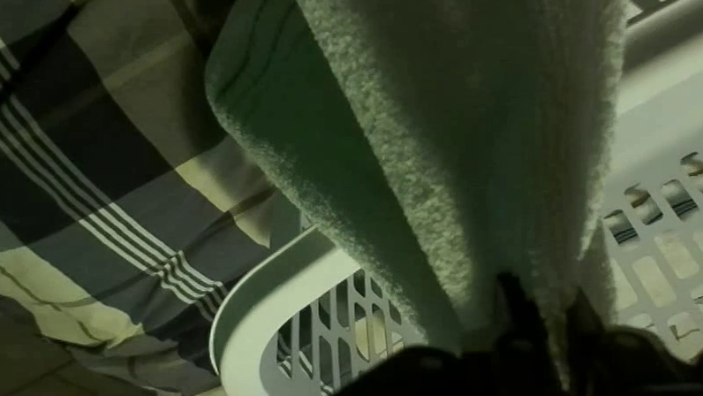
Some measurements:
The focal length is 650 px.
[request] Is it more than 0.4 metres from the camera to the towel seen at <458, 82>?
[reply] No
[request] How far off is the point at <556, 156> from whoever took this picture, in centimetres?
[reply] 15 centimetres
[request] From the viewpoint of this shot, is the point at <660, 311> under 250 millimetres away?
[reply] No
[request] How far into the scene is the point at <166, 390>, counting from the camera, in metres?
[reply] 0.79 metres
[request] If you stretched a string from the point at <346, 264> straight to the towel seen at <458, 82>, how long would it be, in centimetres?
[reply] 17 centimetres
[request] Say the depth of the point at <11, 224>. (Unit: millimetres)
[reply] 578 millimetres
